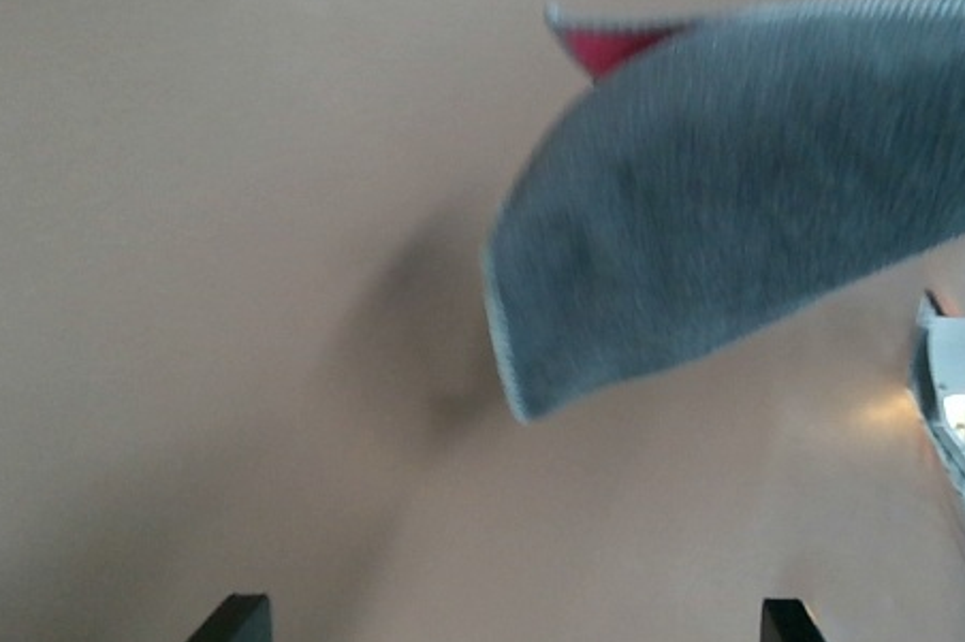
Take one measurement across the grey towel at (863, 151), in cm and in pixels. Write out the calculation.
Real size ≈ 8.1 cm
Edge pixels: (794, 3), (911, 252)
Size in pixels = √((911 − 794)² + (252 − 3)²) = 275 px
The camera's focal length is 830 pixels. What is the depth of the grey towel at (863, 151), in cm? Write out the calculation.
Depth = focal length × real size ÷ size in pixels = 830 × 8.1 ÷ 275 = 24.4 cm
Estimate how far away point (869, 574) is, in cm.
76.8
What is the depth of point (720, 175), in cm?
25.8
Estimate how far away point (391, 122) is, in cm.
45.5
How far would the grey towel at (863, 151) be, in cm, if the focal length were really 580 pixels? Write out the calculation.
Depth = focal length × real size ÷ size in pixels = 580 × 8.1 ÷ 275 = 17.1 cm
